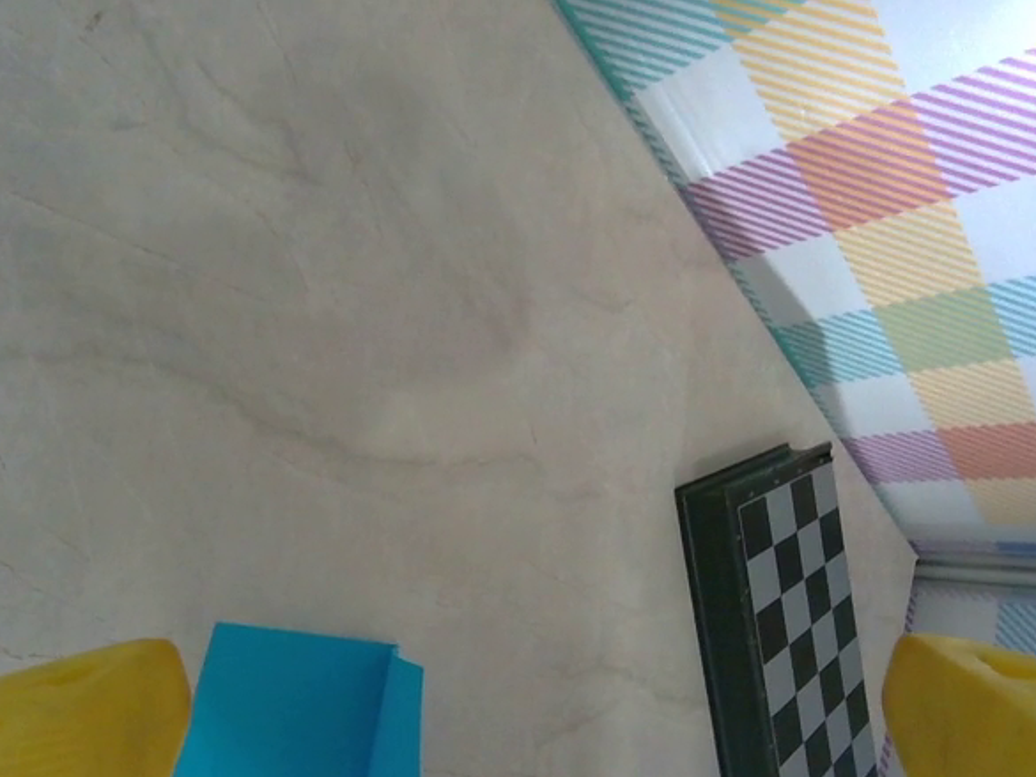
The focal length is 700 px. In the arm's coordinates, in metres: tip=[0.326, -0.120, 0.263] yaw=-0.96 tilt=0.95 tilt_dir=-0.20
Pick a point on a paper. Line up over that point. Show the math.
Paper: pixel (300, 730)
Going straight down, the gripper lands at: (76, 573)
Offset right in the picture: about 0.092 m
Offset up in the picture: about -0.076 m
Picture right, in the arm's axes = (cos(yaw), sin(yaw)) = (cos(-0.96), sin(-0.96)) = (0.574, -0.819)
Picture up, in the arm's axes = (-sin(yaw), cos(yaw)) = (0.819, 0.574)
Move = offset right * picture right + offset up * picture up = 0.092 * (0.574, -0.819) + (-0.076) * (0.819, 0.574) = (-0.009, -0.119) m
Goal = tip + move = (0.326, -0.120) + (-0.009, -0.119) = (0.317, -0.239) m
Length of the move = sqrt((-0.009)^2 + (-0.119)^2) = 0.119 m
Lined up already (within 0.02 m)? 0.119 >= 0.02, so no
